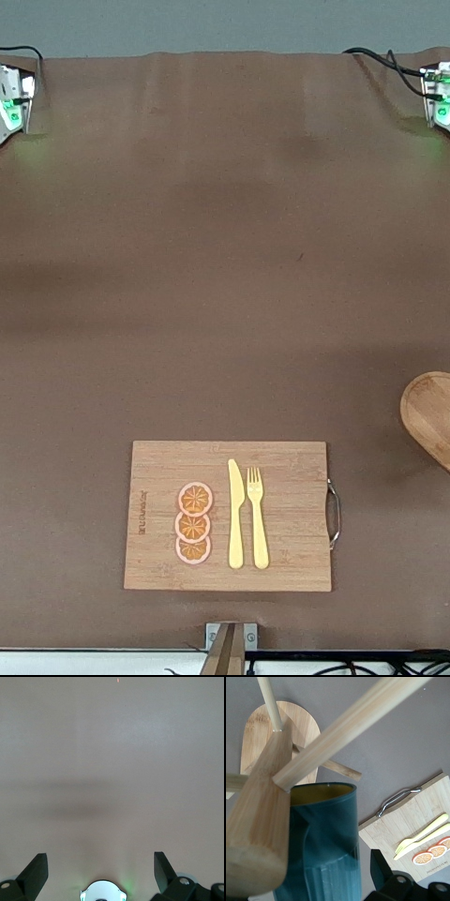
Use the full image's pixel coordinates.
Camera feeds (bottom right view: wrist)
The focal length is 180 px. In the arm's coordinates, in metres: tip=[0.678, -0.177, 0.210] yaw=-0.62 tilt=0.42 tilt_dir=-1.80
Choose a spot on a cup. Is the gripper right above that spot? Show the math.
Cup: at (327, 835)
Spot straight below the gripper: (303, 772)
Gap right in the image ≈ 0.004 m
Gap up in the image ≈ 0.065 m (measured parallel to the ground, though from here the point appears below the landing spot)
Image right, in the arm's axes = (cos(yaw), sin(yaw)) = (cos(-0.62), sin(-0.62)) = (0.814, -0.581)
Image up, in the arm's axes = (-sin(yaw), cos(yaw)) = (0.581, 0.814)
Move = gap right * image right + gap up * image up = 0.004 * (0.814, -0.581) + 0.065 * (0.581, 0.814) = (0.041, 0.051) m
Goal = tip + move = (0.678, -0.177) + (0.041, 0.051) = (0.719, -0.126) m
Distance to move = sqrt(0.041^2 + 0.051^2) = 0.065 m
Lined up (within 0.02 m)? 0.065 >= 0.02, so no
